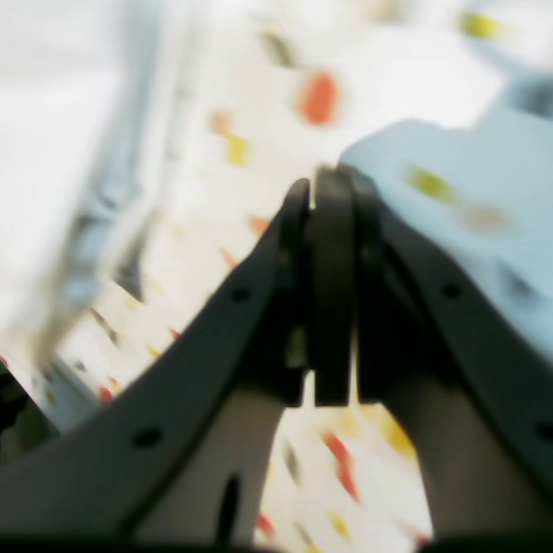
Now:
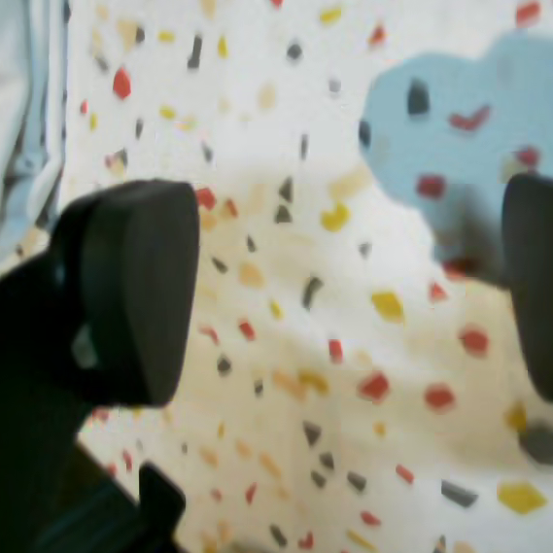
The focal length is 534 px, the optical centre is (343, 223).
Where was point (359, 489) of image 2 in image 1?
out of view
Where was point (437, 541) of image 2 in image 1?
out of view
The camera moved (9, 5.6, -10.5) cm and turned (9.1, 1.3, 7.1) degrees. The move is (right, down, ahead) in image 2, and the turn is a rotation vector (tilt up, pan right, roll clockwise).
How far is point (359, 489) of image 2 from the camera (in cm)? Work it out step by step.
In image 1: out of view, so can't triangulate
Depth by eye ≈ 18.2 cm
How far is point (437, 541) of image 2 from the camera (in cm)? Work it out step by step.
In image 1: out of view, so can't triangulate
Depth by eye ≈ 16.6 cm
